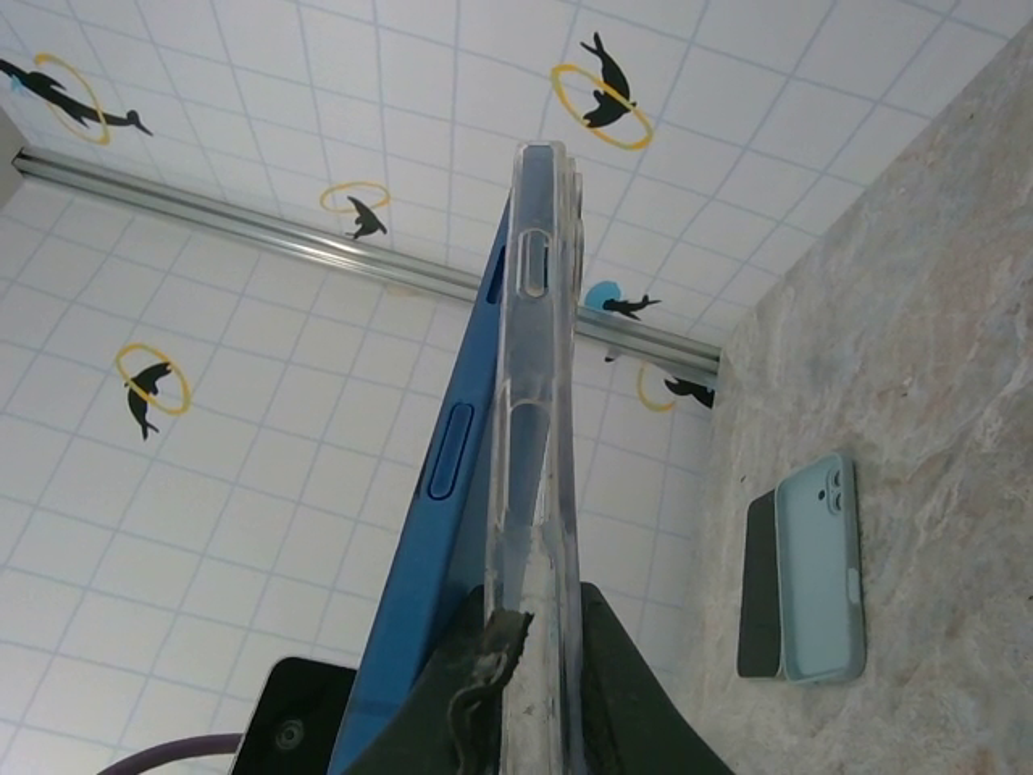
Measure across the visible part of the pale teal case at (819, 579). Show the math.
Physical size: about 15.2 cm
Endpoints: (813, 463), (825, 681)
Size in the image = sqrt((825 - 813)^2 + (681 - 463)^2) = 218 px
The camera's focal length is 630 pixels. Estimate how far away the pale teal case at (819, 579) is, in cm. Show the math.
Depth = focal length * physical size / size in the image = 630 * 15.2 / 218 = 43.9 cm
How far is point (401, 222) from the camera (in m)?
0.772
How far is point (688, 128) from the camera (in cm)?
54.8
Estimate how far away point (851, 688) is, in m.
0.371
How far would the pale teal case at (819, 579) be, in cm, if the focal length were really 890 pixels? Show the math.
Depth = focal length * physical size / size in the image = 890 * 15.2 / 218 = 62.1 cm
